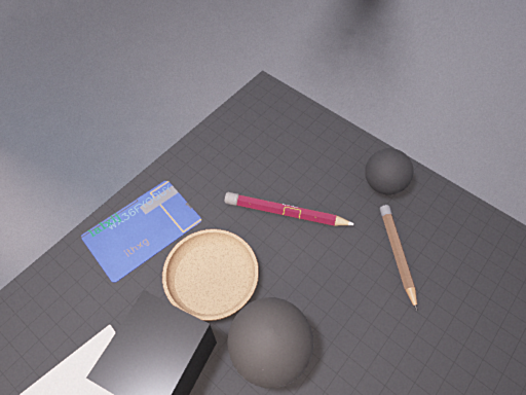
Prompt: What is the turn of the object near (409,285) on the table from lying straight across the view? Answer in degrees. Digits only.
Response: 83

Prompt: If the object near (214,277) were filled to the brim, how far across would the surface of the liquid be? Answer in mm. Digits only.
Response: 67

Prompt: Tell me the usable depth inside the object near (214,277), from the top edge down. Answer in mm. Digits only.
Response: 11

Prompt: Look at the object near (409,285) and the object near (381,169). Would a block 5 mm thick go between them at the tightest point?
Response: Yes

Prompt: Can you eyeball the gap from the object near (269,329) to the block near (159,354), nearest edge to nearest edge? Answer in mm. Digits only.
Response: 10

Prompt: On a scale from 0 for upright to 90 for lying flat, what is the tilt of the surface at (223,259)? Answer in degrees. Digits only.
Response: 90

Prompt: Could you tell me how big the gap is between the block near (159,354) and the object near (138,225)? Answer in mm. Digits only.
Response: 42

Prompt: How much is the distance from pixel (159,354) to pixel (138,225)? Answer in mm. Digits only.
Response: 131

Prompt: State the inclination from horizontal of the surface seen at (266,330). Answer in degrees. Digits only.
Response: 7

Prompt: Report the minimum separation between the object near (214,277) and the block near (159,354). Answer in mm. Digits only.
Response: 5

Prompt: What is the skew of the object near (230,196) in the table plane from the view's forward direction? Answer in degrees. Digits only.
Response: 77

